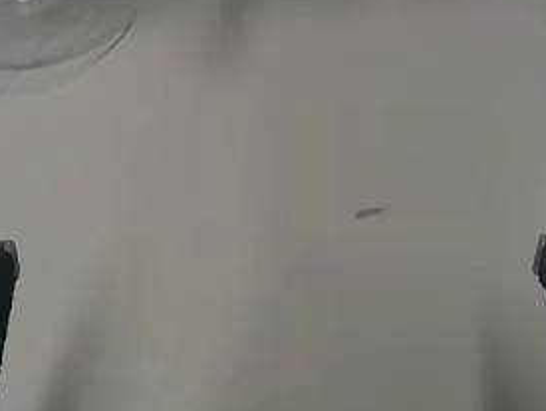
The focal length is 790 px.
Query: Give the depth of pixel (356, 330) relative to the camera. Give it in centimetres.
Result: 14.7
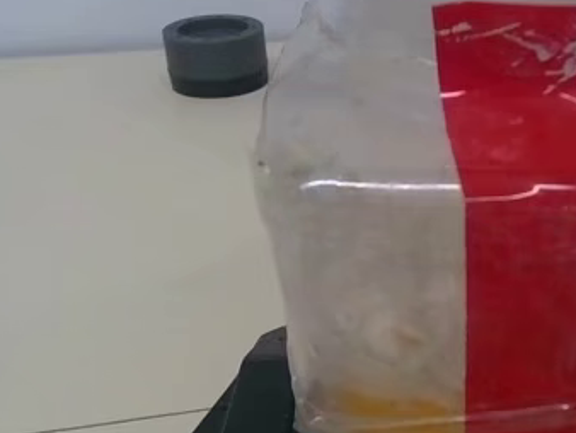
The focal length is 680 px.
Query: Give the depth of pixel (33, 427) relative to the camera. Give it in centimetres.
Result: 20.6
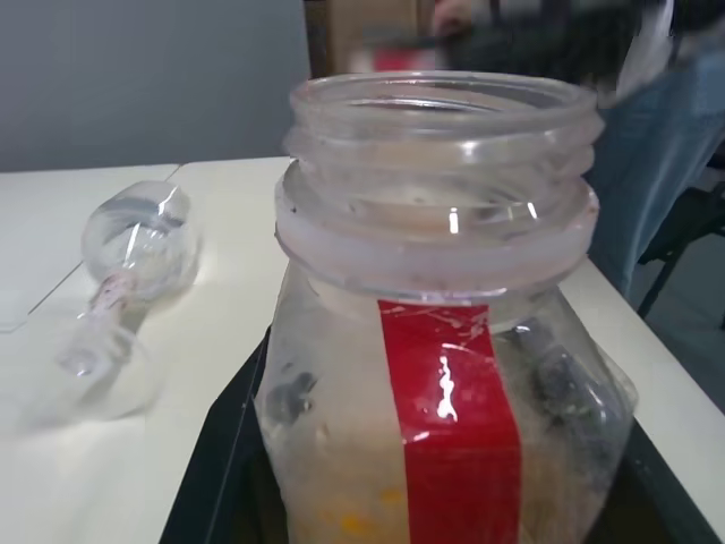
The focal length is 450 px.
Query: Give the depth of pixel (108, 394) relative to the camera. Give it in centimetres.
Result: 22.9
